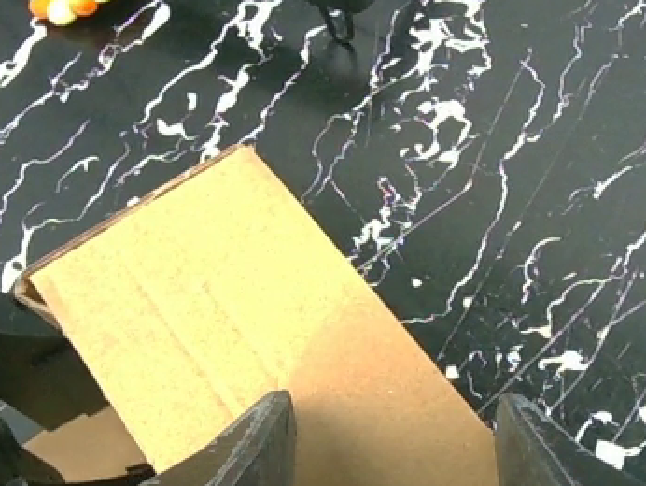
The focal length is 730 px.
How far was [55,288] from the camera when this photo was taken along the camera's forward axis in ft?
0.532

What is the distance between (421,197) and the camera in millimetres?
376

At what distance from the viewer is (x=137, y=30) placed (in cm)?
44.9

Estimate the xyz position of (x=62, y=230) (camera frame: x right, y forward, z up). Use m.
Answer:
(-0.133, 0.394, 0.005)

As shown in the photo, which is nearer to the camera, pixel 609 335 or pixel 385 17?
pixel 609 335

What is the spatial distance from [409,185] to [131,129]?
0.156 m

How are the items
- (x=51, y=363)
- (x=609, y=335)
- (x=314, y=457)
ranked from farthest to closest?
(x=609, y=335)
(x=51, y=363)
(x=314, y=457)

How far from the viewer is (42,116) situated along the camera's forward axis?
1.408ft

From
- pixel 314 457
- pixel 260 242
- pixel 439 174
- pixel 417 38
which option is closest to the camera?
pixel 314 457

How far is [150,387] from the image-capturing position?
0.499 feet

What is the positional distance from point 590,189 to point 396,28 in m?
0.146

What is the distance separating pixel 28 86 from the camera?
440mm

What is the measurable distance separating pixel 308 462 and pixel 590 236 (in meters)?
0.254

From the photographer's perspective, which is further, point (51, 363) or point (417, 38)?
point (417, 38)

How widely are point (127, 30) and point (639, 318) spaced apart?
32.7cm

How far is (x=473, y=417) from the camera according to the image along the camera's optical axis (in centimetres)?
14.8

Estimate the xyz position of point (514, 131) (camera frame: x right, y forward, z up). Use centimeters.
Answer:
(10.2, 38.7, 5.9)

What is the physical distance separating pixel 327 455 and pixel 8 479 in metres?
0.087

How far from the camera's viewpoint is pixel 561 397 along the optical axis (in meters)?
0.320

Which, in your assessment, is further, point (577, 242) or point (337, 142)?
point (337, 142)

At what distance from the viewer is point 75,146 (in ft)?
1.369

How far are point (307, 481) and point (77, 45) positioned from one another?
37.1cm

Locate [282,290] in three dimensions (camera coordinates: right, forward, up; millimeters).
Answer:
(-9, 163, -11)
